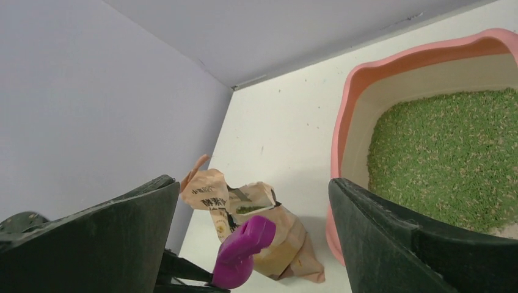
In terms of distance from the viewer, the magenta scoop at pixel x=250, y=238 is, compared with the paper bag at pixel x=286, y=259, closer.
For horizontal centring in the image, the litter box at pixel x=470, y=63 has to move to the left.
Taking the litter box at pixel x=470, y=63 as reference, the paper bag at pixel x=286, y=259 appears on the left side in the photo.
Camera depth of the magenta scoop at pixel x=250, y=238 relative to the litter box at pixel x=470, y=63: closer.
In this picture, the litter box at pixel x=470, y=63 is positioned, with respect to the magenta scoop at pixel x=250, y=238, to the right.
